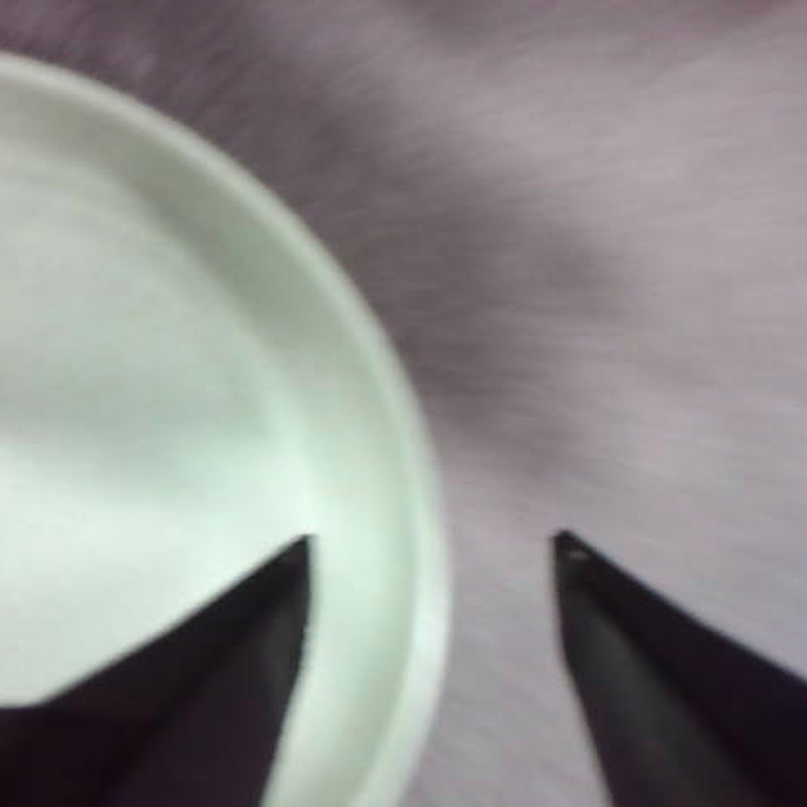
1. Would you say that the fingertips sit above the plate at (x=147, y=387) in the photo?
no
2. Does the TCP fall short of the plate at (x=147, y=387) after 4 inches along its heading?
no
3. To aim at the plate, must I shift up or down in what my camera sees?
up
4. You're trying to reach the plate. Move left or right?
left
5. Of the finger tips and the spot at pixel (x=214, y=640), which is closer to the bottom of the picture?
the spot at pixel (x=214, y=640)
